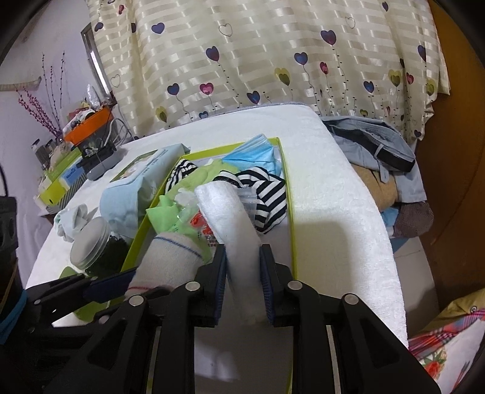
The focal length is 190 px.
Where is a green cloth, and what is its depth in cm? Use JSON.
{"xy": [204, 174], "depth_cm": 21.0}
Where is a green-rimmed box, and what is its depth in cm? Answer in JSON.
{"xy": [145, 233], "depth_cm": 18.5}
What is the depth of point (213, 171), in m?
0.209
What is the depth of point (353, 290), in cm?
11.4
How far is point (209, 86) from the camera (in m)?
0.584
